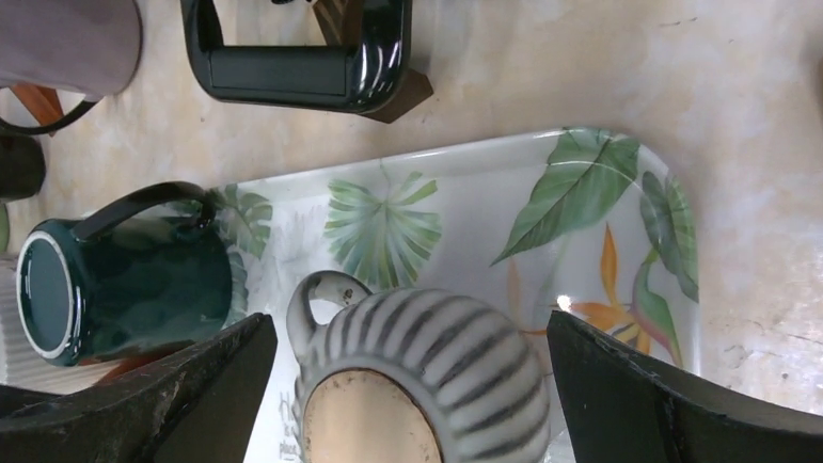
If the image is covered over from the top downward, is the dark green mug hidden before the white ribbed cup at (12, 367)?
yes
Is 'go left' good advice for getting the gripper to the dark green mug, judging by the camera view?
yes
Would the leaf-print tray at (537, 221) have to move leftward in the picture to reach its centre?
yes
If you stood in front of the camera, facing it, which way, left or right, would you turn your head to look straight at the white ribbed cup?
right
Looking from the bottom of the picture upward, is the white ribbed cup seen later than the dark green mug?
no
